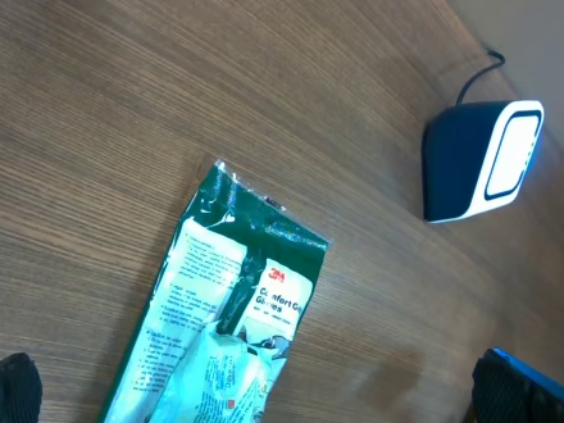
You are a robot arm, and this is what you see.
Compared with the fingertips, the packet at pixel (244, 259) sits off to the side by 0.009 m to the left.
Along the gripper's pointing direction, the packet at pixel (244, 259) lies ahead of the fingertips by 0.193 m.
